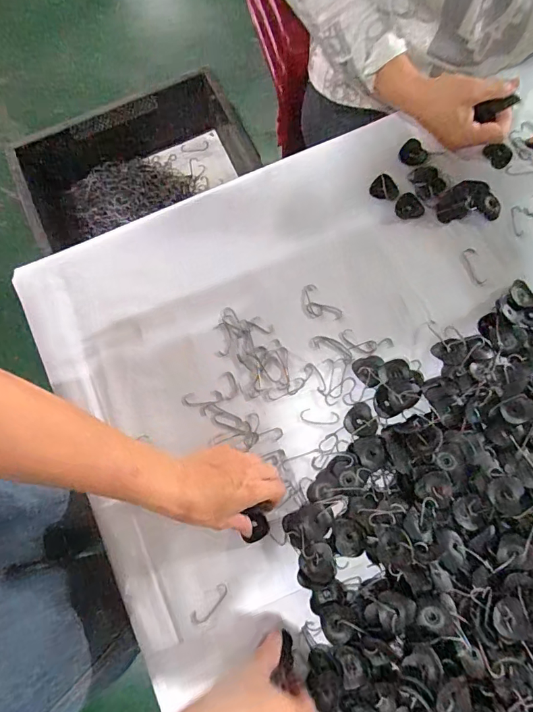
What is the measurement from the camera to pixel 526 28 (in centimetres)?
54.2

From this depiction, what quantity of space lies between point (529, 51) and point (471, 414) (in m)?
0.480

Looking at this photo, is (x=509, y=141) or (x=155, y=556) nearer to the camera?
(x=155, y=556)

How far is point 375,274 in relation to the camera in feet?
1.765

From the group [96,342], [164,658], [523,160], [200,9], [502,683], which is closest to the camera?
[502,683]

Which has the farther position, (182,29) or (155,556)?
(182,29)

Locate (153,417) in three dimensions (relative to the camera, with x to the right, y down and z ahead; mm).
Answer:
(-126, 68, 498)

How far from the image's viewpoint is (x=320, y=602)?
448mm

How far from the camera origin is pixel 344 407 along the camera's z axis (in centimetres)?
49.6

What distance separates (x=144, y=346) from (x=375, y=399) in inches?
10.66

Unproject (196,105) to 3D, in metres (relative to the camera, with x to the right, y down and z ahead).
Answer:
(-0.115, -0.411, 0.733)

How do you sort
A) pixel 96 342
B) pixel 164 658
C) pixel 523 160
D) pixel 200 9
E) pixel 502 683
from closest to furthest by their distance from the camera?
pixel 502 683
pixel 164 658
pixel 96 342
pixel 523 160
pixel 200 9

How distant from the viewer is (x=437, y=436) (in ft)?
1.513

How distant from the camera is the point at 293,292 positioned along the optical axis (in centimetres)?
52.7

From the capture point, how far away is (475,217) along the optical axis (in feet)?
1.801

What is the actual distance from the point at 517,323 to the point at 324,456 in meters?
0.268

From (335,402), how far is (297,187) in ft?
0.911

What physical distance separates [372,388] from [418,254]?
180 millimetres

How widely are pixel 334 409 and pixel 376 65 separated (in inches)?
15.43

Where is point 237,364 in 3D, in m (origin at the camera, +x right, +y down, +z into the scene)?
(-0.034, 0.010, 0.510)

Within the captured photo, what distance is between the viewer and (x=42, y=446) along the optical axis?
296 mm

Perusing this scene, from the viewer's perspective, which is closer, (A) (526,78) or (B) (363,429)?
(B) (363,429)

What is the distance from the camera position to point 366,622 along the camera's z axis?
0.422 metres
